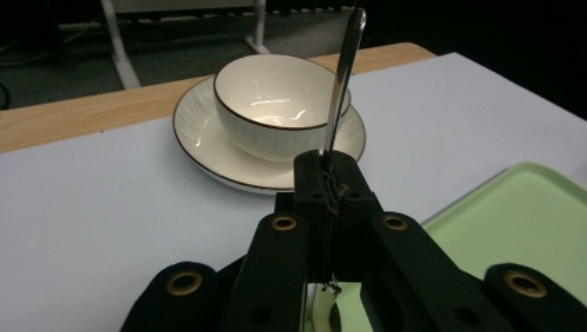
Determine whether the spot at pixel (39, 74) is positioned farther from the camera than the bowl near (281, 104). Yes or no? Yes
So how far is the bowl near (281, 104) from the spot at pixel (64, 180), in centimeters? Roughly 20 centimeters
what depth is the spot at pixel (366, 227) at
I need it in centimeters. Roughly 8 centimeters
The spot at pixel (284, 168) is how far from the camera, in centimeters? Roughly 28 centimeters
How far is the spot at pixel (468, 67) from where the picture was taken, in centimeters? Roughly 53 centimeters
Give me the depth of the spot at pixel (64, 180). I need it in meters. Roughly 0.24 meters
